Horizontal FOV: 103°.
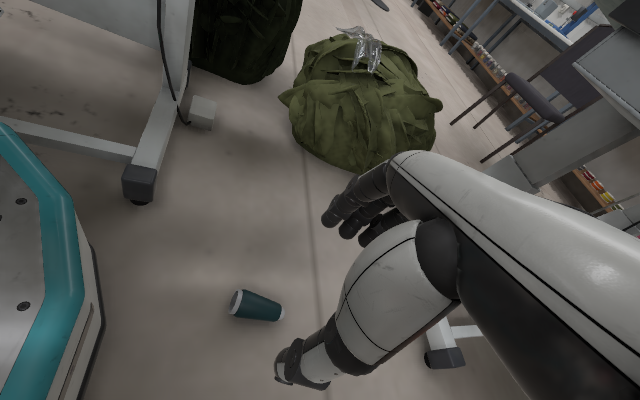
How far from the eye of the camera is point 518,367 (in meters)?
0.07

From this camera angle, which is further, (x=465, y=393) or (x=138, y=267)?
(x=465, y=393)

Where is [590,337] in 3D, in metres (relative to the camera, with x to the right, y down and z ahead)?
(0.059, 0.030, 0.055)

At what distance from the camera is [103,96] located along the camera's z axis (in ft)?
2.23

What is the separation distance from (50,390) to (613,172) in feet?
12.98

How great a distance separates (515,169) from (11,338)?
85.1cm

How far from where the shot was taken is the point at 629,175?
8.003ft

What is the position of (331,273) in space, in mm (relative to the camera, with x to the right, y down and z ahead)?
(33, 211, 727)

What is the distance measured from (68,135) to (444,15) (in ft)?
17.62

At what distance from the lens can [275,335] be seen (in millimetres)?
567

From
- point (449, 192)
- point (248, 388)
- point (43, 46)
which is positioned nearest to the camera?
point (449, 192)

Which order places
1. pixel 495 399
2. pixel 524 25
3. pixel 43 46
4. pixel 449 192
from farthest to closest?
pixel 524 25 → pixel 495 399 → pixel 43 46 → pixel 449 192

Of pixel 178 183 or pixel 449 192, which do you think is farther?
pixel 178 183

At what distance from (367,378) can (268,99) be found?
0.99m

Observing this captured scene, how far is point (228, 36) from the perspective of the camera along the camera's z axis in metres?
0.85

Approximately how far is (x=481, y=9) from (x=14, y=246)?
5.91 m

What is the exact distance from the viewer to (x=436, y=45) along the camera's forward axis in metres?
3.73

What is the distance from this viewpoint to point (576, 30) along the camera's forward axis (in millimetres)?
3021

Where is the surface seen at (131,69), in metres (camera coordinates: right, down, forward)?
(-0.575, -0.398, 0.773)

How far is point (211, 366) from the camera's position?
48.4 cm

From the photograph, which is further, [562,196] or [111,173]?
[562,196]

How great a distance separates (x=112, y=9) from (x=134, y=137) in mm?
285

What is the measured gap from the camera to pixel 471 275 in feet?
0.27
